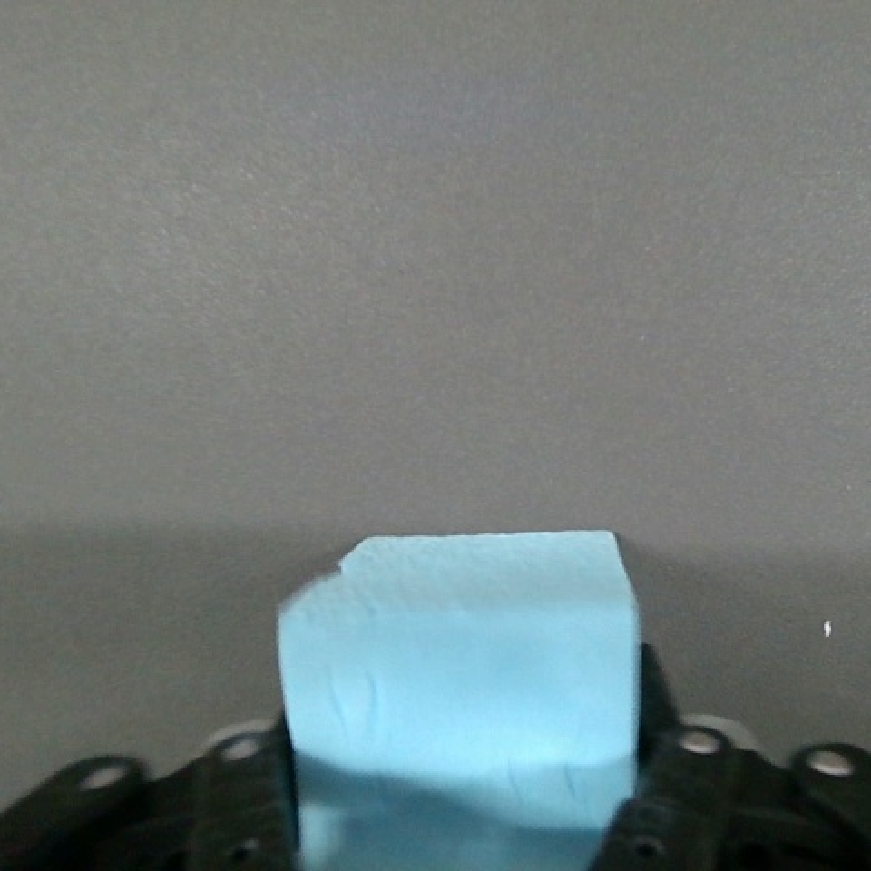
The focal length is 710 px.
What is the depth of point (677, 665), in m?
0.172
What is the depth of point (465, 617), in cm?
11.4
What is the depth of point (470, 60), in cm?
16.8
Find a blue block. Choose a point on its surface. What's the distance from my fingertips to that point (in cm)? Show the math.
Where the fingertips would meet: at (491, 709), depth ≈ 16.4 cm
Blue block: at (459, 670), depth ≈ 11.4 cm
Ahead = object depth − fingertip depth = 11.4 − 16.4 = -5.0 cm
Right of the fingertips ≈ -0.2 cm
Down from the fingertips ≈ -2.5 cm
Distance = √(ahead² + right² + down²) = √((-5.0)² + (-0.2)² + (-2.5)²) = 5.6 cm
